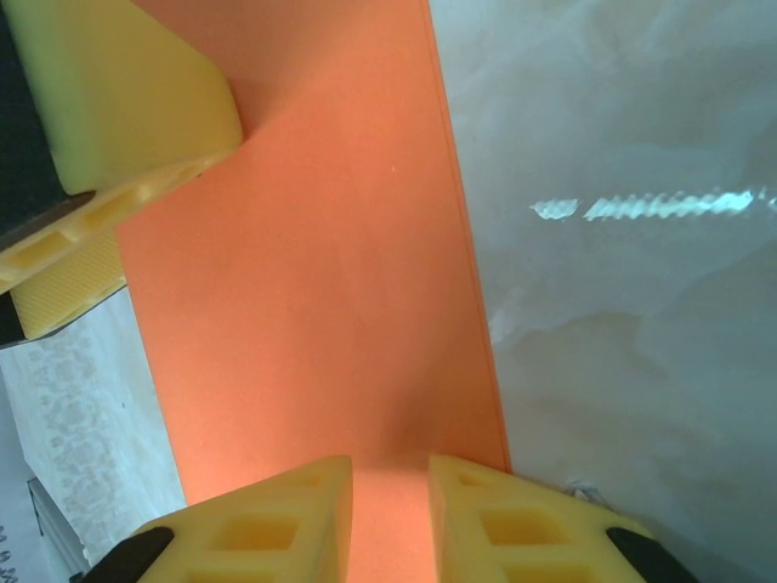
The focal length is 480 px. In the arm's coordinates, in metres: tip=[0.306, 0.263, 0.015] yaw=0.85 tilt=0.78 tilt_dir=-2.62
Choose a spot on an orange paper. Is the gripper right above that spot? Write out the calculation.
Orange paper: pixel (306, 292)
Going straight down, the gripper lands at: (411, 465)
Error right in the image: about -0.028 m
Error up in the image: about 0.033 m
Image right, in the arm's axes = (cos(yaw), sin(yaw)) = (cos(0.85), sin(0.85)) = (0.660, 0.751)
Image up, in the arm's axes = (-sin(yaw), cos(yaw)) = (-0.751, 0.660)
Move = error right * image right + error up * image up = -0.028 * (0.660, 0.751) + 0.033 * (-0.751, 0.660) = (-0.043, 0.001) m
Goal = tip + move = (0.306, 0.263) + (-0.043, 0.001) = (0.263, 0.264) m
Length of the move = sqrt((-0.043)^2 + 0.001^2) = 0.043 m
Lined up (within 0.02 m)? 0.043 >= 0.02, so no
